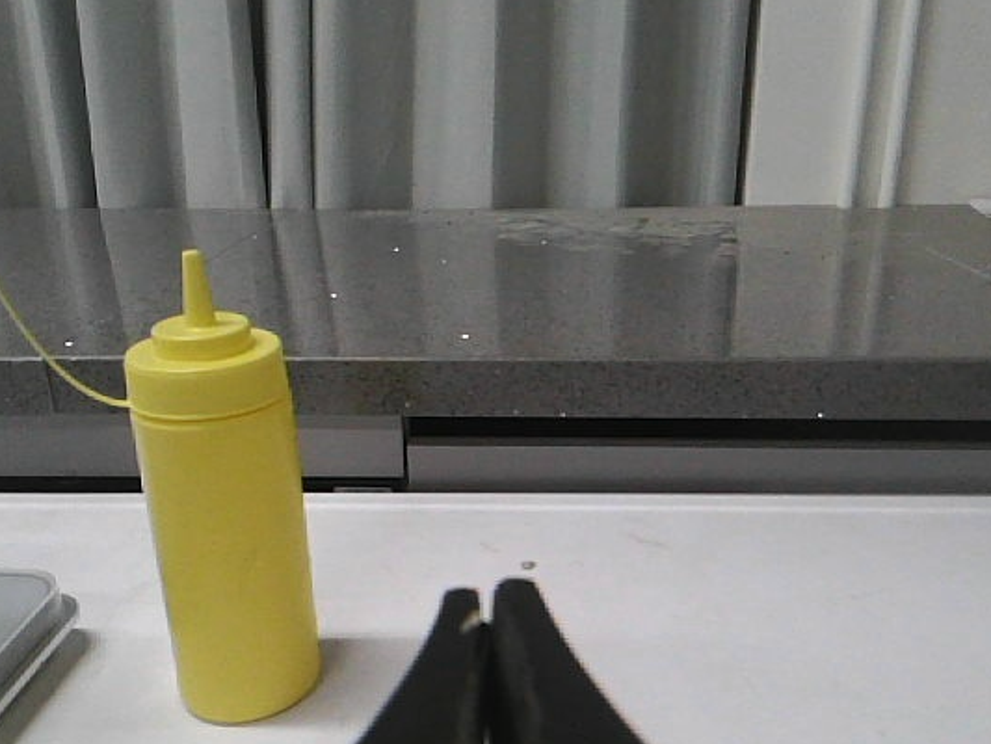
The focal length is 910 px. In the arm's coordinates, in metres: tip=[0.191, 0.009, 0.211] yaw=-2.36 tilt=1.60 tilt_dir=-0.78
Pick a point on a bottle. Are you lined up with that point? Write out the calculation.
Bottle: at (244, 516)
Spot straight below the gripper: below the picture
Error right in the picture ≈ -0.108 m
Error up in the picture ≈ 0.231 m
Picture right, in the arm's axes = (cos(yaw), sin(yaw)) = (cos(-2.36), sin(-2.36)) = (-0.710, -0.704)
Picture up, in the arm's axes = (-sin(yaw), cos(yaw)) = (0.704, -0.710)
Move = error right × picture right + error up × picture up = -0.108 × (-0.710, -0.704) + 0.231 × (0.704, -0.710) = (0.239, -0.088) m
Goal = tip + move = (0.191, 0.009) + (0.239, -0.088) = (0.430, -0.079) m
Length of the move = √(0.239² + (-0.088)²) = 0.255 m
Lined up (within 0.02 m)? 0.255 ≥ 0.02, so no
